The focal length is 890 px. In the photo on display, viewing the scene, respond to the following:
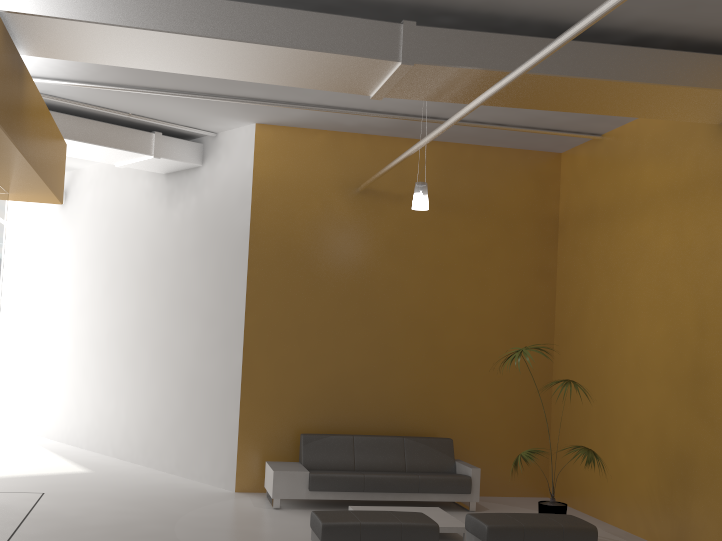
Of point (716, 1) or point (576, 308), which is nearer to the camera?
point (716, 1)

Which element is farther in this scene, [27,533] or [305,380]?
[305,380]

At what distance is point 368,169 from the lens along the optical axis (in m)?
11.2

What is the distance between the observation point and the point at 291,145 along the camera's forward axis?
11.0m

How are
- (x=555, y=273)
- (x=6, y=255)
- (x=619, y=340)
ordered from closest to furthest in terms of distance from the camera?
1. (x=619, y=340)
2. (x=555, y=273)
3. (x=6, y=255)

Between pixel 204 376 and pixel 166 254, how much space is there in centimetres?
199

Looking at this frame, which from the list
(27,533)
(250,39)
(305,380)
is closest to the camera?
(250,39)

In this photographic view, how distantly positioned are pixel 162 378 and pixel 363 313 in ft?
10.1

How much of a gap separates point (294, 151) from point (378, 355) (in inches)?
108

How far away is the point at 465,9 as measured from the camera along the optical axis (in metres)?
6.96

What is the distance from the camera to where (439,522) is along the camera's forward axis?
8.67 m

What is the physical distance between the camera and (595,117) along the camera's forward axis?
391 inches

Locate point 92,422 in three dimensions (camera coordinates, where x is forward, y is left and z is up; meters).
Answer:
(13.44, 4.13, -2.34)

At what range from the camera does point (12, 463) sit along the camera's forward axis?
38.7ft

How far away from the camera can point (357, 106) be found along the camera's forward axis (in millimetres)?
9919

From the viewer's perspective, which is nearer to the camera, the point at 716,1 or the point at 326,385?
the point at 716,1

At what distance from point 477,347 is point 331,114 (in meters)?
3.50

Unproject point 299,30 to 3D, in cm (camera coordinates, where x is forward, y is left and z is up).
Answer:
(659, 46, 177)

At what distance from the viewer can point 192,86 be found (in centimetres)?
942

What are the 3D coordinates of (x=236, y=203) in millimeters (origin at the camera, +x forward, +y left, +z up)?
(11062, 1561, 841)

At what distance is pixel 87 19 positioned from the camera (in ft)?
20.5

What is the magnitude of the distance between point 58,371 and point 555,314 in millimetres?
8159

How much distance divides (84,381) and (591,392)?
779 cm
